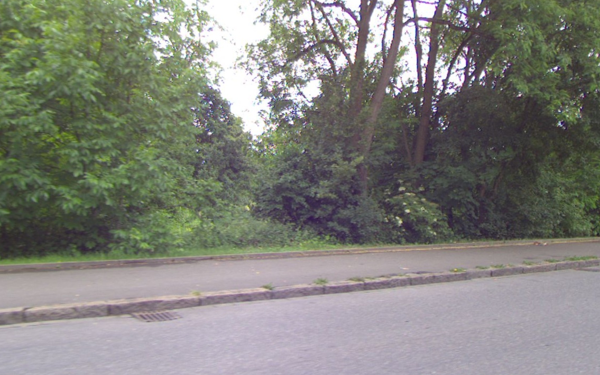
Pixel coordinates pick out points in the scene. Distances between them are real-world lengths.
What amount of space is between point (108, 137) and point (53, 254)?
7.42 ft

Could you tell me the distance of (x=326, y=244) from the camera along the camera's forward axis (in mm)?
11812

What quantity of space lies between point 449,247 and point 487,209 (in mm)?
4659

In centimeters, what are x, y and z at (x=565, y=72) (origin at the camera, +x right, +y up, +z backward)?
(733, 307, -1511)

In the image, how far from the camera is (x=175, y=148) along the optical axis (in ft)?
63.0

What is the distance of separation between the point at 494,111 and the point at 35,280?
1304 cm

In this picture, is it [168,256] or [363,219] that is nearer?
[168,256]

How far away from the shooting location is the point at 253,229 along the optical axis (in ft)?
40.7

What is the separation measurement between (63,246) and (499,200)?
530 inches

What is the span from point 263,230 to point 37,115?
567cm

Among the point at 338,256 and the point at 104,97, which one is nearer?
the point at 338,256

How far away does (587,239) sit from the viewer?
16573 mm

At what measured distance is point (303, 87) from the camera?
18769 mm

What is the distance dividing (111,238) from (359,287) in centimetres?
590

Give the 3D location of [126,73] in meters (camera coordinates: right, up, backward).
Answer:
(-3.41, 2.15, -10.01)

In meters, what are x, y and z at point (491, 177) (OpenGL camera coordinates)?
(6.00, 0.29, -16.89)

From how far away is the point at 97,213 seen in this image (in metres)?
11.1

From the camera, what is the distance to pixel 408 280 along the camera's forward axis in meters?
9.33

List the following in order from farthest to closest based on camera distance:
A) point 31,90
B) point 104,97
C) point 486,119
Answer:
1. point 486,119
2. point 104,97
3. point 31,90

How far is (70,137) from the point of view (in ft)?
36.9

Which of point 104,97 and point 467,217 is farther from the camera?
point 467,217

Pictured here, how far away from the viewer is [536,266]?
38.5 feet

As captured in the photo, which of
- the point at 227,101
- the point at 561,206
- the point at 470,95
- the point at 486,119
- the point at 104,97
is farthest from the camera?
the point at 227,101
